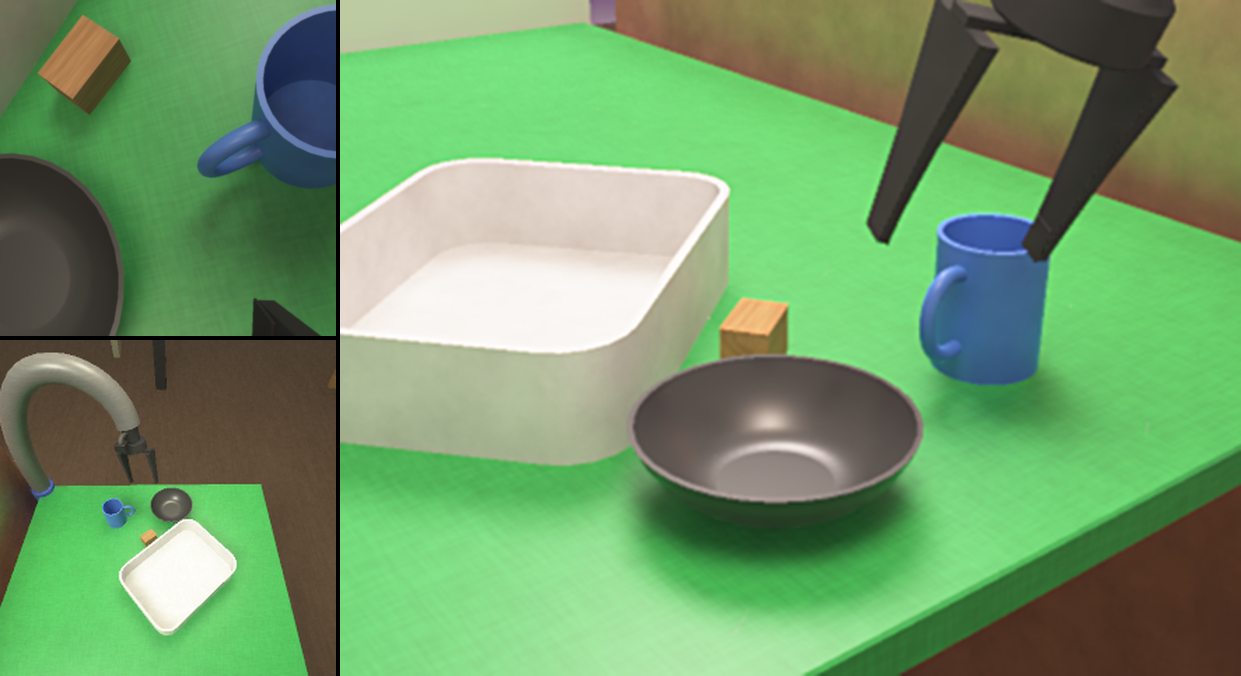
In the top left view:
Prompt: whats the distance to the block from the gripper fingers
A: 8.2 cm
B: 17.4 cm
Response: B: 17.4 cm

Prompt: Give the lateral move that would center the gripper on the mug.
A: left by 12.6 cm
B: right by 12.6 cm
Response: B: right by 12.6 cm

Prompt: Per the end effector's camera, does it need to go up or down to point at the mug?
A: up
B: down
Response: A: up

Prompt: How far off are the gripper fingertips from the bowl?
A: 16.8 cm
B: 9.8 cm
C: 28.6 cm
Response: A: 16.8 cm

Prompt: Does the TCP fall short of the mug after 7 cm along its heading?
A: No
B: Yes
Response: B: Yes

